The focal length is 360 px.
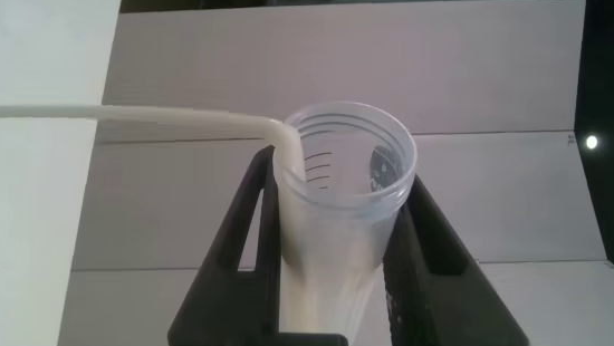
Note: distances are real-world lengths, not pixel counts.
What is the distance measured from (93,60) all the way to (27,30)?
0.08 m

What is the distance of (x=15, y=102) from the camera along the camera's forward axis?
258mm

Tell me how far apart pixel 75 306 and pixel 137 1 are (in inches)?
77.13

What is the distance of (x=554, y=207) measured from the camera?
1.15m

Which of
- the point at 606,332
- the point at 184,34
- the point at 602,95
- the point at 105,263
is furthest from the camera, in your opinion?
the point at 602,95

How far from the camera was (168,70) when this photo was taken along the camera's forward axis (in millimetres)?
1116

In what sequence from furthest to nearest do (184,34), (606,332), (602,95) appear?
(602,95), (184,34), (606,332)

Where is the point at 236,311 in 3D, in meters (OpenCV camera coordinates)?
(-0.013, 0.026, 0.068)

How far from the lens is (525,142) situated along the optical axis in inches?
46.53

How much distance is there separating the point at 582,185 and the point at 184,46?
4.368 feet

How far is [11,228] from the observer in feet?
0.82

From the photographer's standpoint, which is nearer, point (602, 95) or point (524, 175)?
point (524, 175)

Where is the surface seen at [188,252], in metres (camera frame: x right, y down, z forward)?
(-0.345, 0.231, 1.039)

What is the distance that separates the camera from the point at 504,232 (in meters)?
1.12

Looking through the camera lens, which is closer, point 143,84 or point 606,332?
point 606,332

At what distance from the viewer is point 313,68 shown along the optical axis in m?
1.13

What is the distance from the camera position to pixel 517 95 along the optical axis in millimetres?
1167

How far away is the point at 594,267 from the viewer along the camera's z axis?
107.5 centimetres

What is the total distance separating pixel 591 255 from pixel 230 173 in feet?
3.71

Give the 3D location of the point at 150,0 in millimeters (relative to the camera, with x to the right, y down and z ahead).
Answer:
(-1049, -1153, 2386)

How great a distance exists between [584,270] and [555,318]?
267mm

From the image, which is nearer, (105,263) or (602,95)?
(105,263)

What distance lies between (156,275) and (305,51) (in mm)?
791
